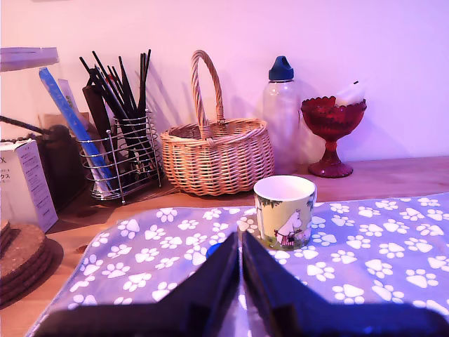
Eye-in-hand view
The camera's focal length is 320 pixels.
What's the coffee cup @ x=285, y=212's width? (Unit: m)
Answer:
My estimate is 0.070 metres.
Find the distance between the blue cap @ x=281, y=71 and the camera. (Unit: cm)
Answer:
About 63.6 centimetres.
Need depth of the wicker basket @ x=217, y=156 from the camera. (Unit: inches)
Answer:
21.7 inches or so.
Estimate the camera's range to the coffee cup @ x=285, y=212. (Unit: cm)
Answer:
38.3 centimetres.
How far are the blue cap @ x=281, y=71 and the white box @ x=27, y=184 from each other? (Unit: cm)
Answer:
Roughly 49.2 centimetres.
